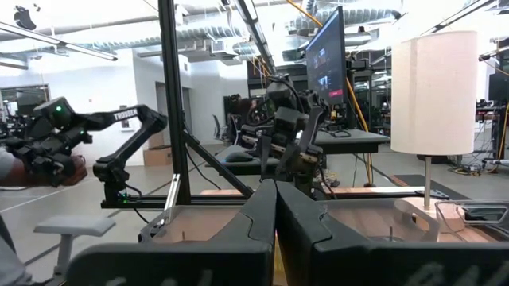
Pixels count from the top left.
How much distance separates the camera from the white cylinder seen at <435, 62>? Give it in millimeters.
502 mm
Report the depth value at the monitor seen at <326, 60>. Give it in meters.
1.189 m
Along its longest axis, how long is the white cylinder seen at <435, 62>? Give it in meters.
0.237 m
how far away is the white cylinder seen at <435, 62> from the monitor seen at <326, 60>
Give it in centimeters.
72.3 cm
